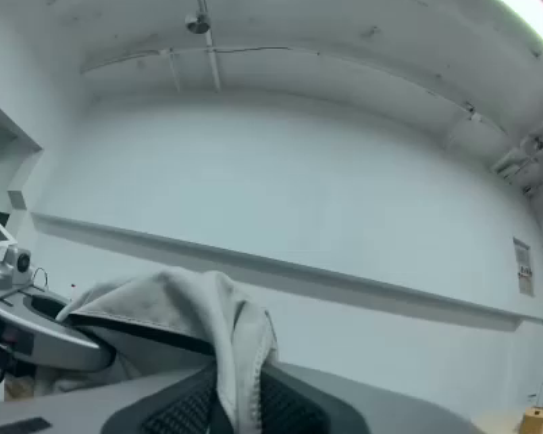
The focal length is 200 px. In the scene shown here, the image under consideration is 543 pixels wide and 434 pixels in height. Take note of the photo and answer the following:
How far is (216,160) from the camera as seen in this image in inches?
55.44

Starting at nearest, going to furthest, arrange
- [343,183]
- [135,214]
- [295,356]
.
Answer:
[295,356] < [135,214] < [343,183]

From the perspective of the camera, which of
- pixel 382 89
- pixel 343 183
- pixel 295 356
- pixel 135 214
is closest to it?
pixel 295 356

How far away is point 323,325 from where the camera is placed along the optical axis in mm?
1102

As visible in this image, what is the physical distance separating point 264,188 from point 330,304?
32.99 inches

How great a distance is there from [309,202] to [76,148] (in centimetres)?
220.2

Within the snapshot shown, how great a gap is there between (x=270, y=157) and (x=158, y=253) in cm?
102.0

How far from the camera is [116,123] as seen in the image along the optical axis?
1594 millimetres

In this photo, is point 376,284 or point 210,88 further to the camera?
point 210,88

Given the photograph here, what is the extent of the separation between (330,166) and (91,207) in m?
1.769

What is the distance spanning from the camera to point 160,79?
1.739 meters

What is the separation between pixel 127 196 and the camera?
4.060 feet

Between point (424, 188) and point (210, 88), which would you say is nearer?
point (424, 188)

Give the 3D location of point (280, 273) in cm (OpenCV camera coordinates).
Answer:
(5.9, 35.0, 123.3)

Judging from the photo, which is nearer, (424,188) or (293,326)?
(293,326)

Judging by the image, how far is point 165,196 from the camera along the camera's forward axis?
1.252 m

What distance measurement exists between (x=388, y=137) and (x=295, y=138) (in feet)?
2.782

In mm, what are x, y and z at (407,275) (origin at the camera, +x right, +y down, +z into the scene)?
(853, 329, 1136)

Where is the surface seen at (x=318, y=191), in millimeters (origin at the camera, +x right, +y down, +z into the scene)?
(304, -170, 1347)

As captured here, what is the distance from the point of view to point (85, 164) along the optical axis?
1.368 meters

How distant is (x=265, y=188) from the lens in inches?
52.12

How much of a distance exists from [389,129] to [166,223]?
199.2cm

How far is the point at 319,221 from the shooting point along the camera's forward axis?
1.248m
